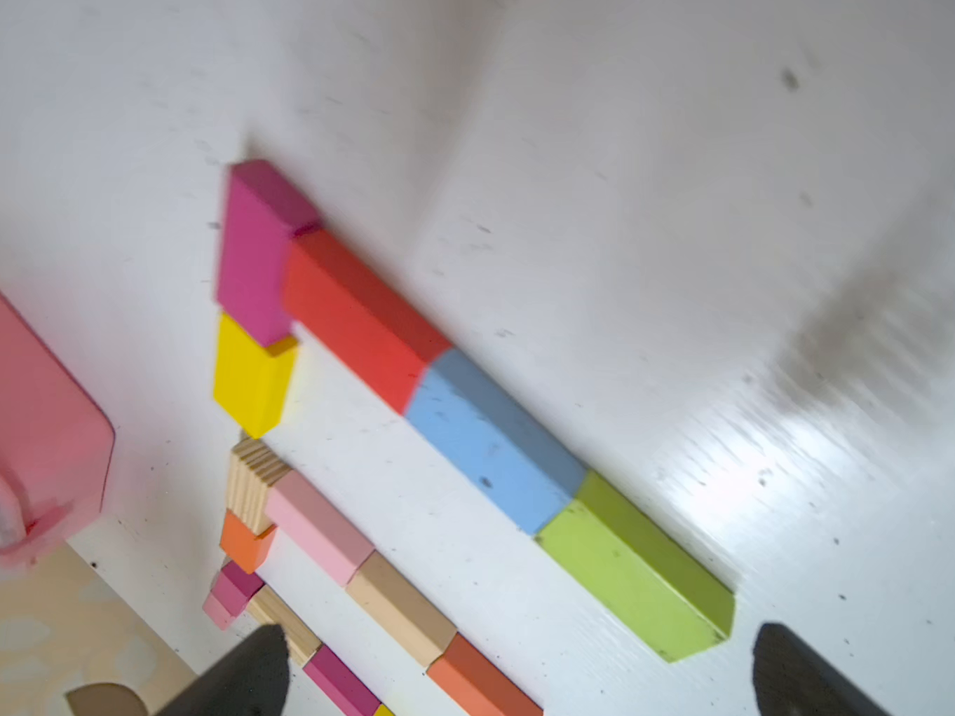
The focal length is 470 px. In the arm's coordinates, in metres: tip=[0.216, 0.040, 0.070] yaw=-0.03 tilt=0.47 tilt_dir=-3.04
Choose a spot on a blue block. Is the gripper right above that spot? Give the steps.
Blue block: at (493, 440)
Spot straight below the gripper: (614, 461)
Offset right in the picture ≈ -0.034 m
Offset up in the picture ≈ 0.005 m
Picture right, in the arm's axes = (cos(yaw), sin(yaw)) = (cos(-0.03), sin(-0.03)) = (1.000, -0.030)
Picture up, in the arm's axes = (-sin(yaw), cos(yaw)) = (0.030, 1.000)
Move = offset right × picture right + offset up × picture up = -0.034 × (1.000, -0.030) + 0.005 × (0.030, 1.000) = (-0.034, 0.006) m
Target = tip + move = (0.216, 0.040) + (-0.034, 0.006) = (0.182, 0.046) m
Length of the move = √((-0.034)² + 0.006²) = 0.035 m
Lined up (within 0.02 m)? 0.035 ≥ 0.02, so no
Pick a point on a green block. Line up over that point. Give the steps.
Green block: at (600, 539)
Spot straight below the gripper: (614, 461)
Offset right in the picture ≈ 0.003 m
Offset up in the picture ≈ -0.018 m
Picture right, in the arm's axes = (cos(yaw), sin(yaw)) = (cos(-0.03), sin(-0.03)) = (1.000, -0.030)
Picture up, in the arm's axes = (-sin(yaw), cos(yaw)) = (0.030, 1.000)
Move = offset right × picture right + offset up × picture up = 0.003 × (1.000, -0.030) + (-0.018) × (0.030, 1.000) = (0.002, -0.018) m
Target = tip + move = (0.216, 0.040) + (0.002, -0.018) = (0.218, 0.022) m
Length of the move = √(0.002² + (-0.018)²) = 0.018 m
Already lined up (within 0.02 m)? 0.018 < 0.02, so yes
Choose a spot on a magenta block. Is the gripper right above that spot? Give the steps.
Magenta block: at (268, 212)
Spot straight below the gripper: (614, 461)
Offset right in the picture ≈ -0.113 m
Offset up in the picture ≈ 0.062 m
Picture right, in the arm's axes = (cos(yaw), sin(yaw)) = (cos(-0.03), sin(-0.03)) = (1.000, -0.030)
Picture up, in the arm's axes = (-sin(yaw), cos(yaw)) = (0.030, 1.000)
Move = offset right × picture right + offset up × picture up = -0.113 × (1.000, -0.030) + 0.062 × (0.030, 1.000) = (-0.111, 0.065) m
Target = tip + move = (0.216, 0.040) + (-0.111, 0.065) = (0.105, 0.105) m
Length of the move = √((-0.111)² + 0.065²) = 0.129 m
Lined up (within 0.02 m)? 0.129 ≥ 0.02, so no
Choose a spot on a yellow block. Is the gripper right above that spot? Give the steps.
Yellow block: at (254, 370)
Spot straight below the gripper: (614, 461)
Offset right in the picture ≈ -0.145 m
Offset up in the picture ≈ 0.002 m
Picture right, in the arm's axes = (cos(yaw), sin(yaw)) = (cos(-0.03), sin(-0.03)) = (1.000, -0.030)
Picture up, in the arm's axes = (-sin(yaw), cos(yaw)) = (0.030, 1.000)
Move = offset right × picture right + offset up × picture up = -0.145 × (1.000, -0.030) + 0.002 × (0.030, 1.000) = (-0.145, 0.006) m
Target = tip + move = (0.216, 0.040) + (-0.145, 0.006) = (0.071, 0.046) m
Length of the move = √((-0.145)² + 0.006²) = 0.145 m
Lined up (within 0.02 m)? 0.145 ≥ 0.02, so no
